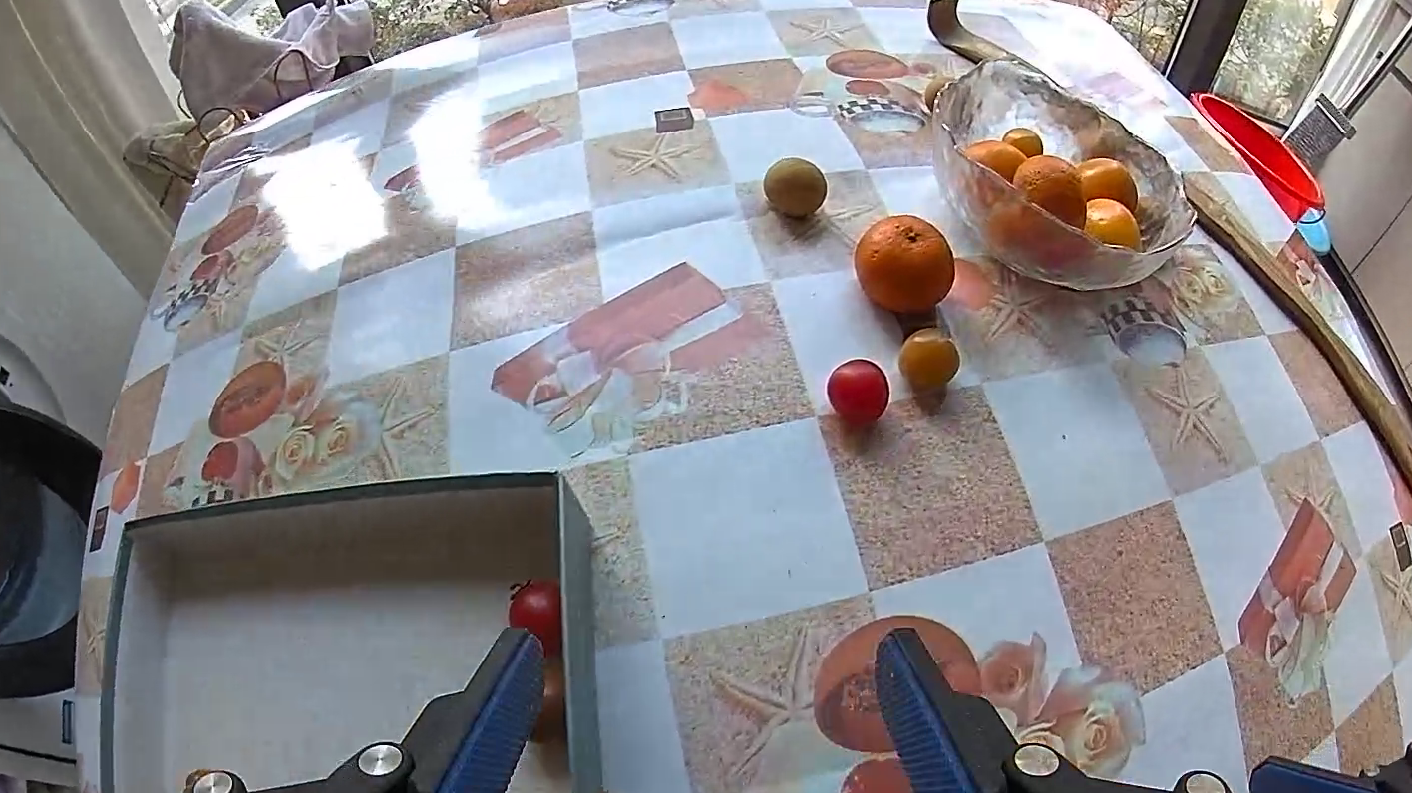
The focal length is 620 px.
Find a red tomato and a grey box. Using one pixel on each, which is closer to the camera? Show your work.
Red tomato: at (859, 391), depth ≈ 19.8 cm
Grey box: at (581, 694), depth ≈ 15.7 cm
Depths: 15.7 < 19.8
Closer: grey box
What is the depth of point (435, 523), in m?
0.19
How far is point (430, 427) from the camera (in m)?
0.22
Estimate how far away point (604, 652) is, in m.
0.18
